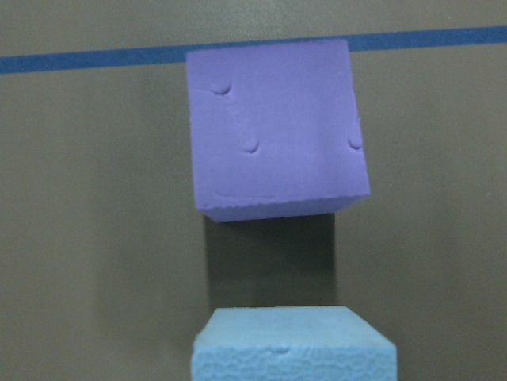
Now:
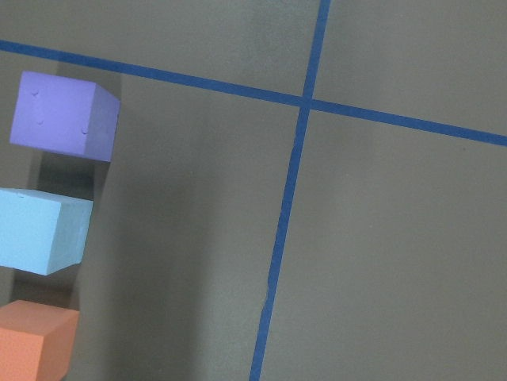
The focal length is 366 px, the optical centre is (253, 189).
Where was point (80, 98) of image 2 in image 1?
[324, 76]
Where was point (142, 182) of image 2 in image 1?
[405, 235]
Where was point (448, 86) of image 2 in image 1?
out of view
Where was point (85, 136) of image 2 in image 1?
[361, 154]
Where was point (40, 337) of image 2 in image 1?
out of view
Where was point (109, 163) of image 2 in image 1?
[333, 216]
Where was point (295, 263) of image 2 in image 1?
out of view
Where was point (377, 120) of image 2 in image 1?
out of view
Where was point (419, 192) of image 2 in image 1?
out of view
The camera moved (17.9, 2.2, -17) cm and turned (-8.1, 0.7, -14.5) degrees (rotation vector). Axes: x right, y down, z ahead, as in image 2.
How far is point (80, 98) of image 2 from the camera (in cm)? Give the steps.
Same point in image 1: (324, 76)
Lens distortion: small
Without the rotation = (324, 76) rotated by (8.1, -0.7, 14.5) degrees = (357, 40)
Parallax in x = 357 - 80 = 277 px
Pixels from centre = 357 - 253 = 104 px
Depth = (focal length × move right - pixels from centre × move ahead) / parallax = (366 × 17.9 - 104 × (-17)) / 277 = (6551.4 - (-1768)) / 277 = 8319.4 / 277 = 30.0 cm
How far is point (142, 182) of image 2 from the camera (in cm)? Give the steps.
Same point in image 1: (405, 235)
Lens distortion: small
Without the rotation = (405, 235) rotated by (8.1, -0.7, 14.5) degrees = (388, 219)
Parallax in x = 388 - 142 = 246 px
Pixels from centre = 388 - 253 = 135 px
Depth = (focal length × move right - pixels from centre × move ahead) / parallax = (366 × 17.9 - 135 × (-17)) / 246 = (6551.4 - (-2295)) / 246 = 8846.4 / 246 = 36.0 cm
